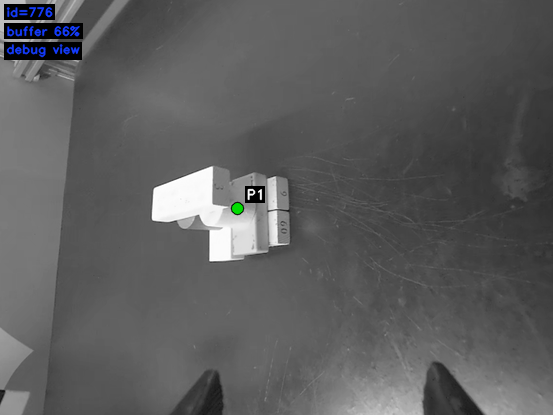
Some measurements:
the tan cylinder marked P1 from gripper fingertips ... 15.4 cm.
